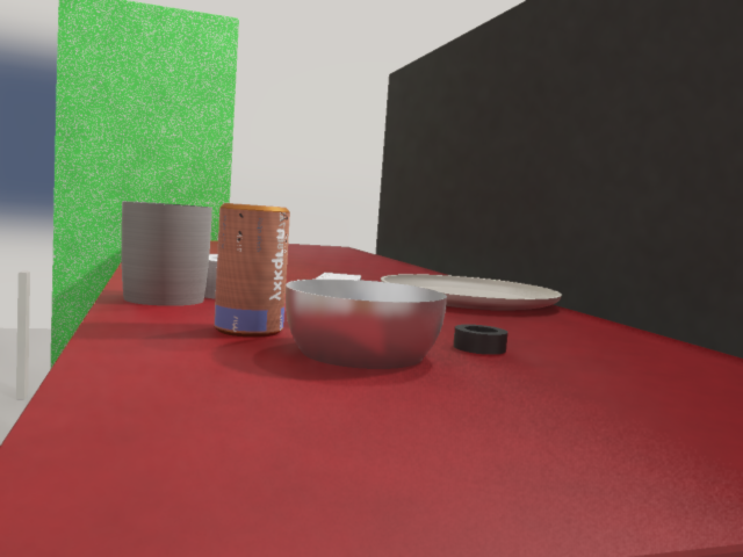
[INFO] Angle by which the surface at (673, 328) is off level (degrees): 90°
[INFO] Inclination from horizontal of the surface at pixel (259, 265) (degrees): 90°
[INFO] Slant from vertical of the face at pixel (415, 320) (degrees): 5°
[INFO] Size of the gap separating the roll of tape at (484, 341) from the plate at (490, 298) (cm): 20.2cm
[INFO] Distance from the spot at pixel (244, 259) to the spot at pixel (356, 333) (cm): 15.1cm
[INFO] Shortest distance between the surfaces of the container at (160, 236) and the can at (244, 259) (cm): 11.7cm
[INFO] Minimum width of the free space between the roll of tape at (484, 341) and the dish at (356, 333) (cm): 3.7cm
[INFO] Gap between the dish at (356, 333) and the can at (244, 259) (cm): 2.5cm
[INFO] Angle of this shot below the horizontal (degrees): 6°
